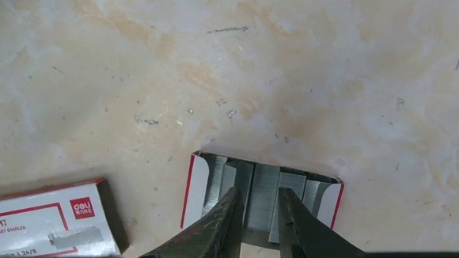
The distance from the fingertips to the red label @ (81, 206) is 8.5 cm.
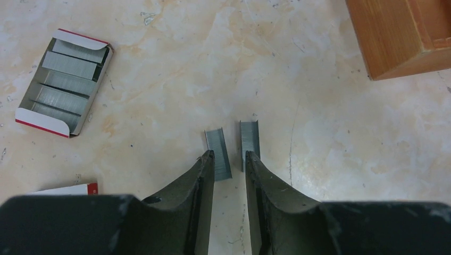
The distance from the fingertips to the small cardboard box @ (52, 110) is 12.4 cm.
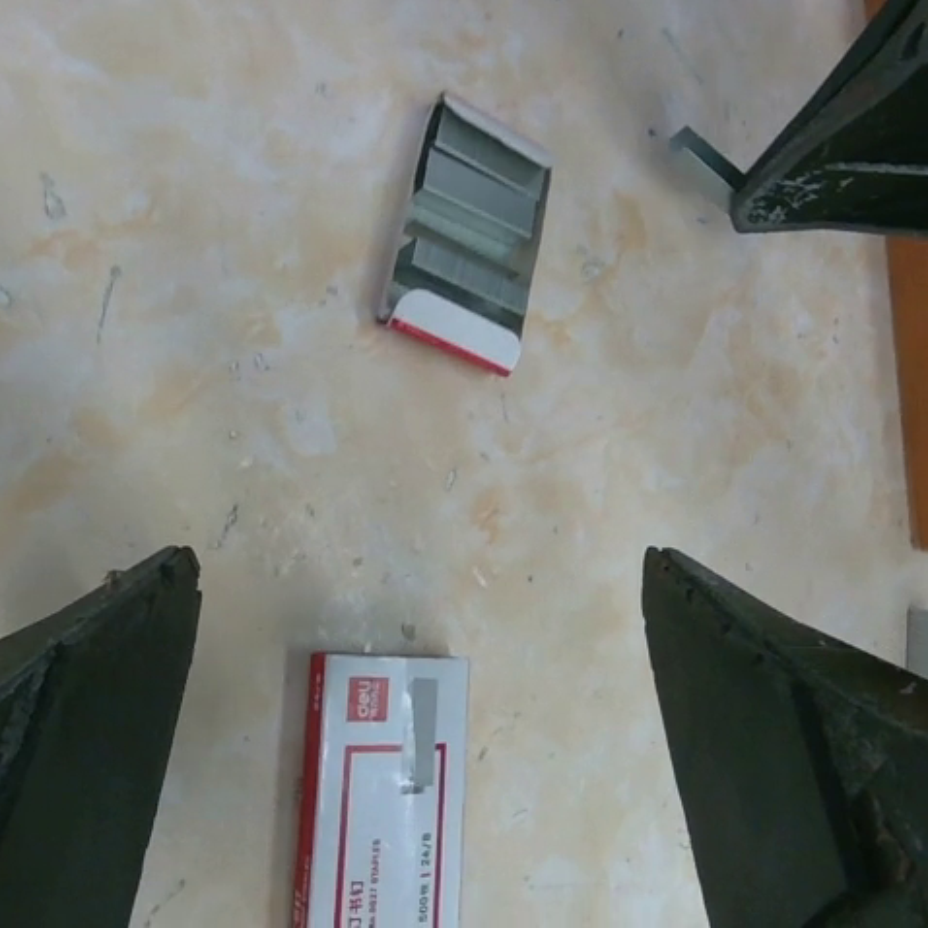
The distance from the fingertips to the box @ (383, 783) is 6.8 cm.
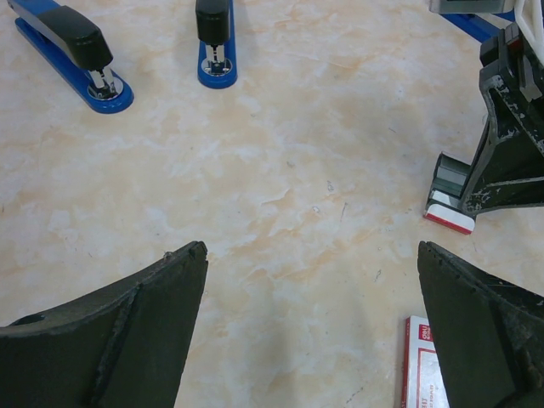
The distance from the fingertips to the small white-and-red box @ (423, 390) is 13.6 cm.
